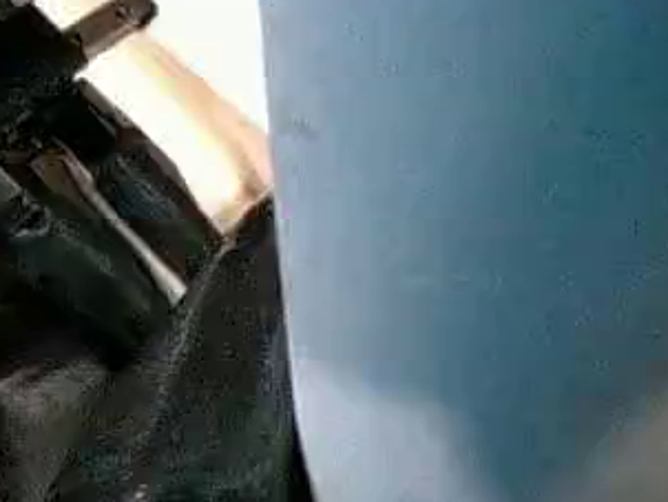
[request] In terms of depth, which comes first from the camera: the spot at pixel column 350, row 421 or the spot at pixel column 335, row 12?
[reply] spot at pixel column 335, row 12
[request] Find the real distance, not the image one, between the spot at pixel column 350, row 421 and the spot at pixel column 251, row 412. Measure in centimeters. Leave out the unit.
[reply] 0.9
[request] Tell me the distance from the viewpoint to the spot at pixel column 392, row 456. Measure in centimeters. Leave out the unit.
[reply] 6.8
